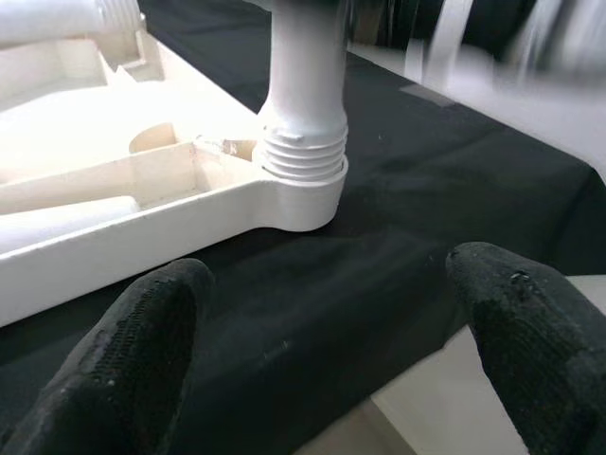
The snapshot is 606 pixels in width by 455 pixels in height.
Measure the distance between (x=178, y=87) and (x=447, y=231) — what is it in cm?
27.8

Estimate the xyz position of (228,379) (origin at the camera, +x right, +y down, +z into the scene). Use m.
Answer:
(-0.037, 0.070, 0.179)

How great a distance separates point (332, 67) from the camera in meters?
0.195

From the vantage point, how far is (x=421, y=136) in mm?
374

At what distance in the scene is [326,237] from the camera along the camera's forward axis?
247mm

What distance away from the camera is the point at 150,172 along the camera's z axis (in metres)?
0.239

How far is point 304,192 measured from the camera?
0.719 feet

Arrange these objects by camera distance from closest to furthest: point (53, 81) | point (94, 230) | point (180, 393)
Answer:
point (180, 393) → point (94, 230) → point (53, 81)

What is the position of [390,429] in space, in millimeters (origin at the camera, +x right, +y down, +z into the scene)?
(174, 422, 810)

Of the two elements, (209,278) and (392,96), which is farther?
(392,96)

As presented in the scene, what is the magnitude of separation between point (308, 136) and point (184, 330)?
0.474 ft

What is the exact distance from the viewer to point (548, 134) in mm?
385

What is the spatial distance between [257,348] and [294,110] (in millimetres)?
122

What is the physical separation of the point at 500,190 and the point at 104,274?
0.976ft

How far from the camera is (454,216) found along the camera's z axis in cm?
28.3

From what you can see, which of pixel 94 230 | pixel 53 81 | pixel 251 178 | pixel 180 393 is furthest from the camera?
pixel 53 81

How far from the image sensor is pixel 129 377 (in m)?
0.061

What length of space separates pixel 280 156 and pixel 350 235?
0.245 ft

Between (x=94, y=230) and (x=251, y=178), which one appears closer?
(x=94, y=230)

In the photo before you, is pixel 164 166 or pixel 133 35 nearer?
pixel 164 166

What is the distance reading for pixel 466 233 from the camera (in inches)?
10.78

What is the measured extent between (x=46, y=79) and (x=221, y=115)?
0.198 m

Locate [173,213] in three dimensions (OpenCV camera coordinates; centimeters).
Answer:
(-6.8, -0.8, 19.5)
